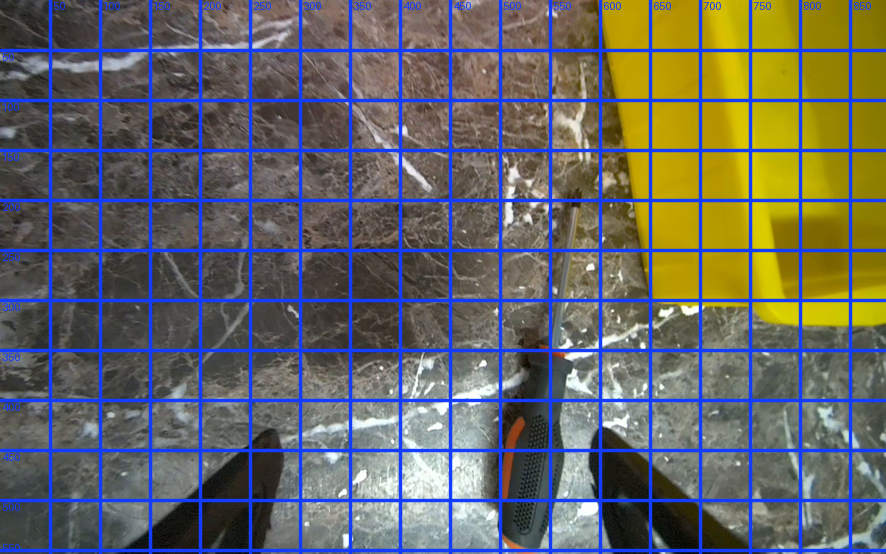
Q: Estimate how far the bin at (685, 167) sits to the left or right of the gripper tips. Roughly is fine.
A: Right by 140 mm.
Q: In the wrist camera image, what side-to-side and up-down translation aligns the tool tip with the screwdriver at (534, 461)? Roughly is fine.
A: Right by 53 mm; down by 70 mm.
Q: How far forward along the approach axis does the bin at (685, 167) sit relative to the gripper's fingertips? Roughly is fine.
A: Approximately 113 mm.
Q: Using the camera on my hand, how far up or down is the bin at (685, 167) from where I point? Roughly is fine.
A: Up by 58 mm.
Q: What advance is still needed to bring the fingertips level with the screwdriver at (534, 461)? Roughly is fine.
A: Approximately 42 mm.
